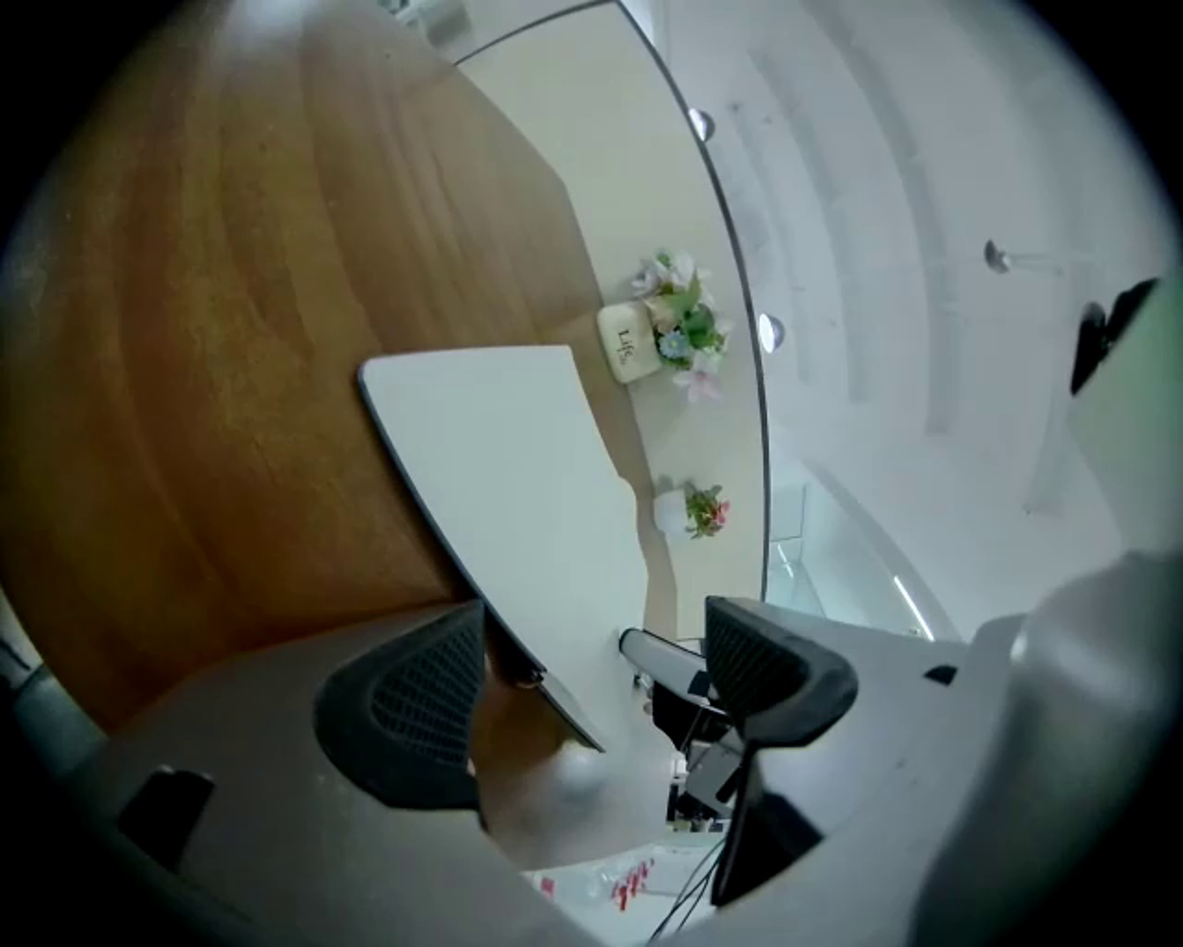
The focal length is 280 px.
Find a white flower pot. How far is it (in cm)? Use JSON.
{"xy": [625, 330], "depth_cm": 38.3}
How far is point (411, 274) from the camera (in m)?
0.09
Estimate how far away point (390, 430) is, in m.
0.08
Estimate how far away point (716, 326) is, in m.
0.38
